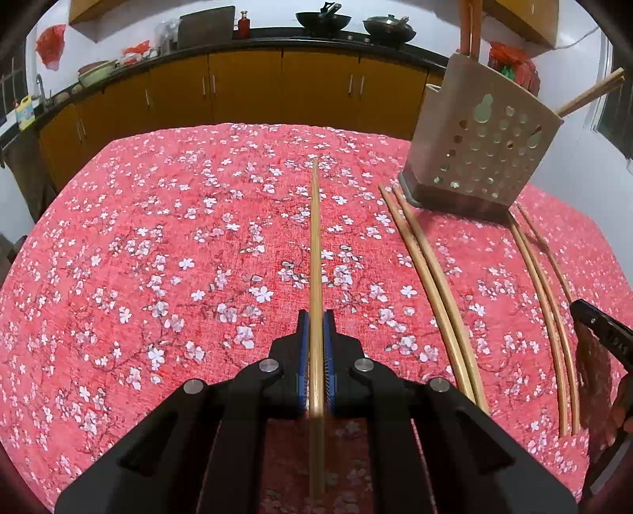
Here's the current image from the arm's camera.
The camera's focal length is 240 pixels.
Give me the depth of the spot at [283, 449]. -> 0.086 m from the camera.
Give me the depth of the spot at [266, 249]. -> 0.160 m from the camera.
Give me the depth of the spot at [130, 361]. -> 0.099 m from the camera.
Give me the depth of the spot at [157, 116]. -> 1.026 m from the camera.
Give me the depth of the spot at [148, 209]. -> 0.176 m from the camera.
Give me the depth of the spot at [115, 191]. -> 0.190 m from the camera.
Check whether the distance from the camera to the spot at [482, 270] exceeds 0.34 m. -> no
